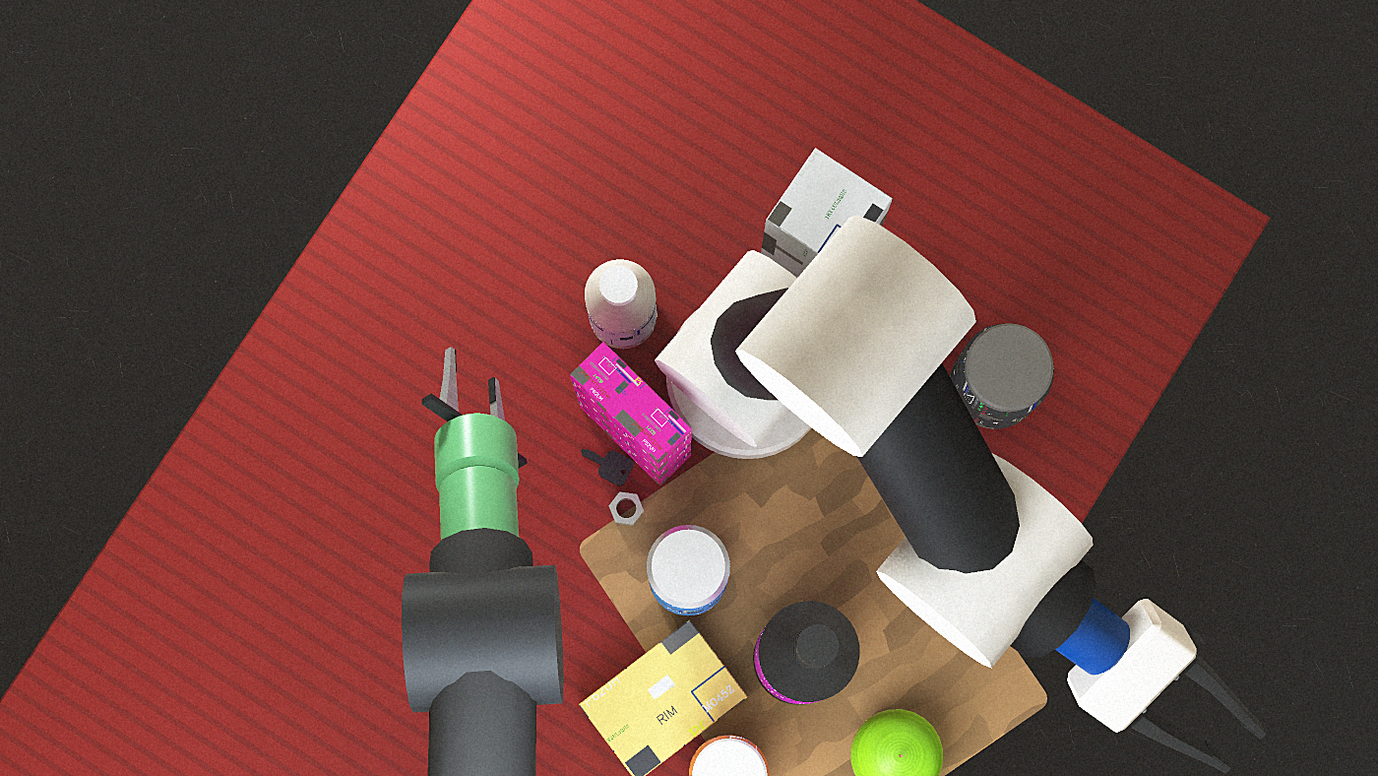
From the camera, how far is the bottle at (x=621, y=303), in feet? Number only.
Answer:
6.4
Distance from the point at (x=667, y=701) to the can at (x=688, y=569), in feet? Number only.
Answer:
0.4
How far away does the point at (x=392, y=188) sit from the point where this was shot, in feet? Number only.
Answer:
6.9
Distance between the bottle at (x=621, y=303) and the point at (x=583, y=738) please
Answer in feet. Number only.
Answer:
1.2
